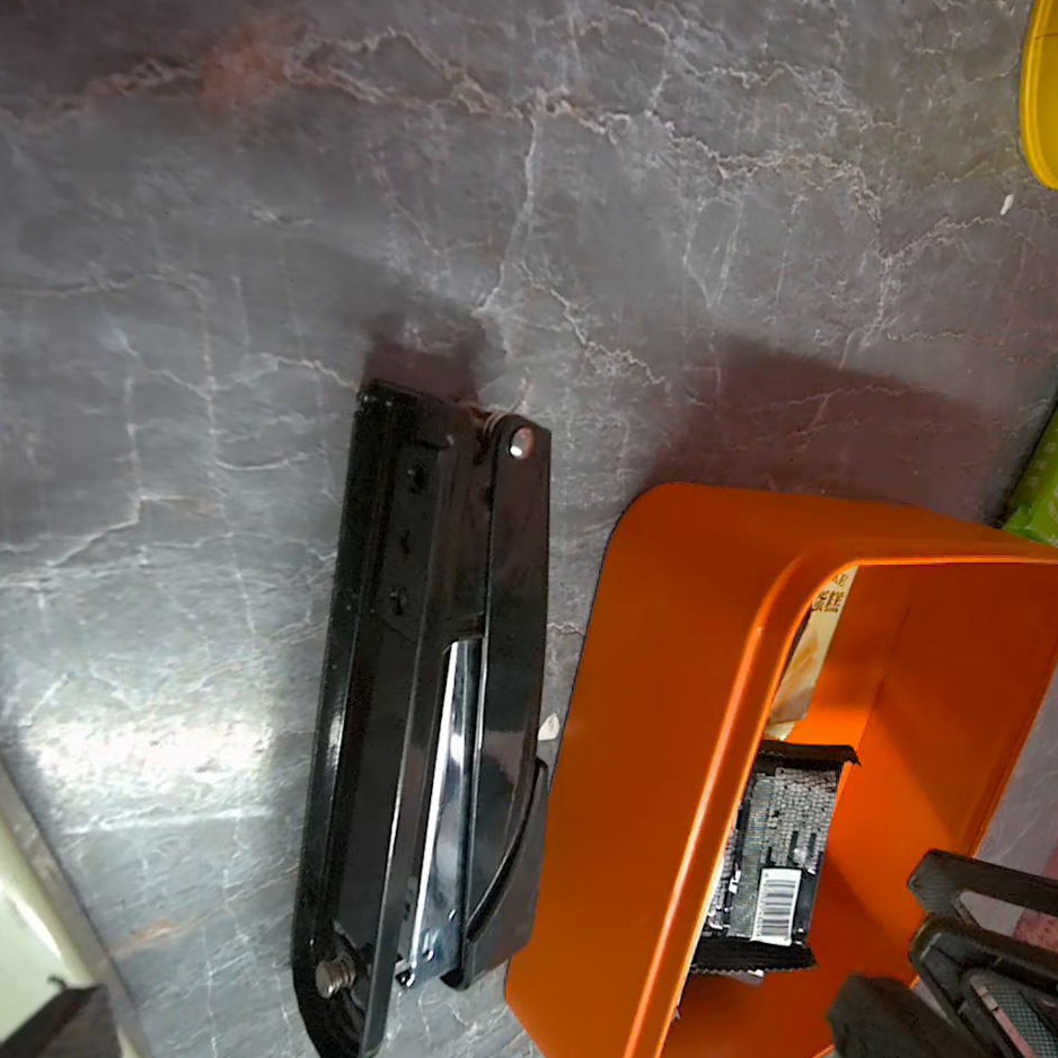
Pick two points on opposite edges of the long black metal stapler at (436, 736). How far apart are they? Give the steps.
Physical span: about 5.3 cm
Edges: (319, 723), (536, 748)
Apparent span = sqrt((536 - 319)^2 + (748 - 723)^2) = 218 px
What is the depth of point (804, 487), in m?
0.261
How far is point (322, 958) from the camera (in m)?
0.188
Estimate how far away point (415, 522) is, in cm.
15.4
